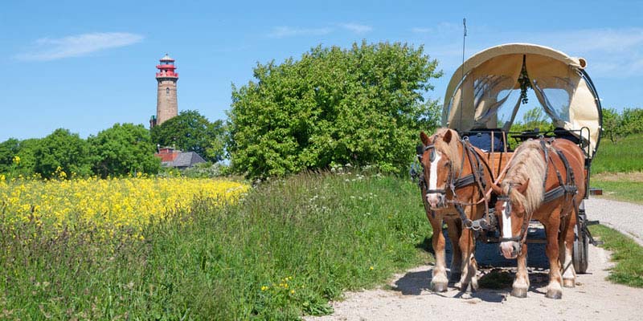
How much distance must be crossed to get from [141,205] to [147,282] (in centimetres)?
497

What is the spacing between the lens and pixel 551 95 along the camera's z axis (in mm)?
9836

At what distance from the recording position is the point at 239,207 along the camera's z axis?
937cm

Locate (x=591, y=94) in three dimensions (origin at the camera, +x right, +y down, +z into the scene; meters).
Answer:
(4.17, -1.02, 9.48)

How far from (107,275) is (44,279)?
1.84 feet

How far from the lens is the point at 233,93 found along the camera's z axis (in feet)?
105

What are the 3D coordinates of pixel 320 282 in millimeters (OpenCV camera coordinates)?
(-15, 1516, 7633)

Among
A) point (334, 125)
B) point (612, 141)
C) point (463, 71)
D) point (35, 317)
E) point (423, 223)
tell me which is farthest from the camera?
point (612, 141)

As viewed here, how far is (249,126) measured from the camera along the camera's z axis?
28.3 meters

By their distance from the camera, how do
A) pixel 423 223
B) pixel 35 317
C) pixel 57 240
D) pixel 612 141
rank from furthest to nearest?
pixel 612 141 > pixel 423 223 > pixel 57 240 > pixel 35 317

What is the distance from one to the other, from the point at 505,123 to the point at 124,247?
7.22 metres

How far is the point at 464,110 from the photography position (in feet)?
34.5

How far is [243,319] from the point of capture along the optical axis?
6008 mm

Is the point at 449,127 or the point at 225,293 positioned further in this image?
the point at 449,127

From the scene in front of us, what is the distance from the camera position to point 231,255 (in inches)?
276

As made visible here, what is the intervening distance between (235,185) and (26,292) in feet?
39.6

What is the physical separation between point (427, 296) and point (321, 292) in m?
1.37

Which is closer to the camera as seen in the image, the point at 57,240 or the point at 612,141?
the point at 57,240

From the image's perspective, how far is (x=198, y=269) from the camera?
6461 millimetres

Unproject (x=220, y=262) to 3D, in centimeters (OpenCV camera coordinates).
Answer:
(-112, 113, 682)

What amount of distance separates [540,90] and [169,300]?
6966 mm

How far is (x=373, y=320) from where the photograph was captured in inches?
262
